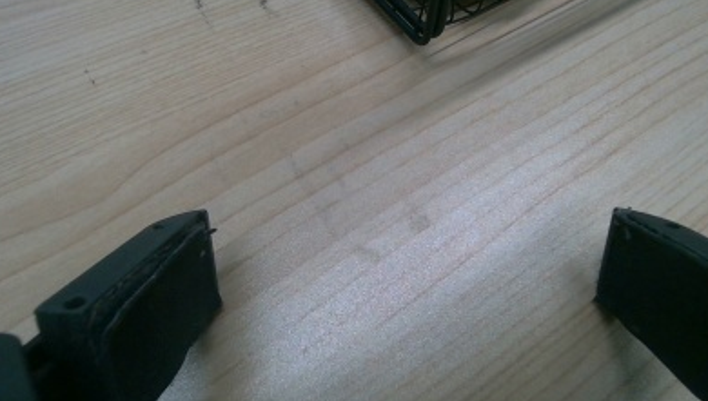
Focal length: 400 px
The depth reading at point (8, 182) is 0.116 meters.
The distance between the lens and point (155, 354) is 0.066 meters.
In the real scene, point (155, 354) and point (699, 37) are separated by 0.188 meters, point to point.
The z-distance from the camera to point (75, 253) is 0.106 meters.
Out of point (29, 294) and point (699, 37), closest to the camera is point (29, 294).
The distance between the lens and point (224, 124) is 0.123 meters.
